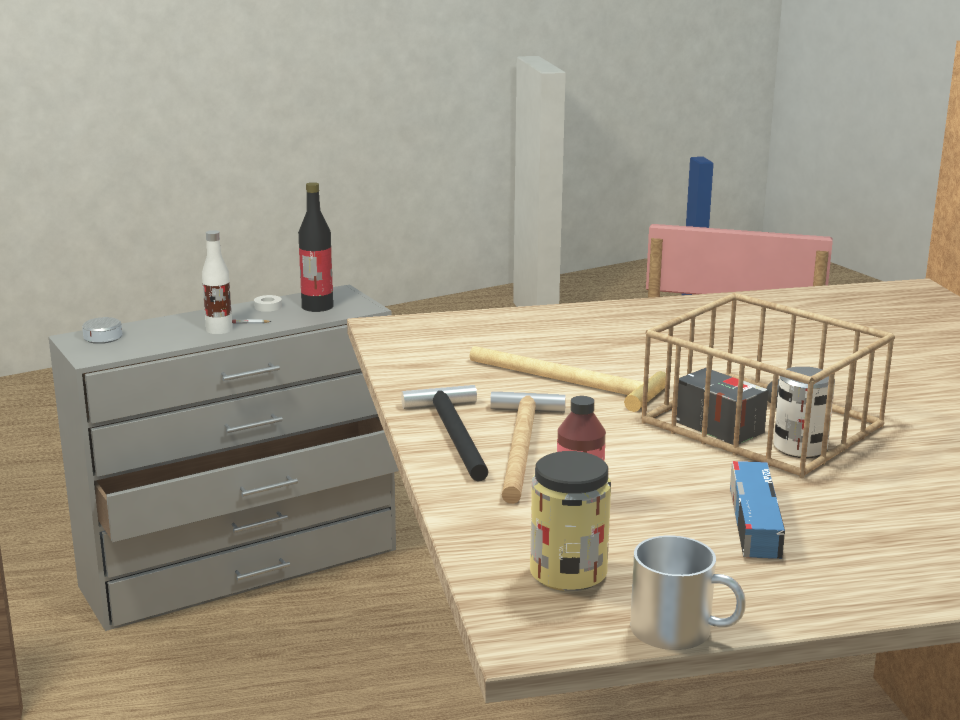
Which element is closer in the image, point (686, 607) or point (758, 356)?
point (686, 607)

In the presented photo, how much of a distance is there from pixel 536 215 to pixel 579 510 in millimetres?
3386

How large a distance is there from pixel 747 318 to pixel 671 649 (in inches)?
42.16

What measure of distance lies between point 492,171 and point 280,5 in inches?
42.74

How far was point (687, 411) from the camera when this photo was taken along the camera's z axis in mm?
1958

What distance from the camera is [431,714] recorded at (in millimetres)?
2834

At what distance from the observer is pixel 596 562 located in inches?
60.43

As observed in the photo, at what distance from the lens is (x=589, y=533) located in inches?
59.62

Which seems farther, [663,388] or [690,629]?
[663,388]

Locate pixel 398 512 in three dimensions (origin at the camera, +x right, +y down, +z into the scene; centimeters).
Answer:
(-22.0, 41.1, 366.3)

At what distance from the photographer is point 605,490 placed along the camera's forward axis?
151.4 cm

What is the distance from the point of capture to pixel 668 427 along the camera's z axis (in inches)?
76.51

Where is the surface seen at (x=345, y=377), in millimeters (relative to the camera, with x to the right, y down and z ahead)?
(-318, 41, 3219)

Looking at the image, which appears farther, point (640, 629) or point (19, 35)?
point (19, 35)

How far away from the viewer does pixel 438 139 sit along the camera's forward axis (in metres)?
5.111

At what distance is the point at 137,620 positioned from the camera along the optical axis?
3.154 m

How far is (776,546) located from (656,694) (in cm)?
138.6
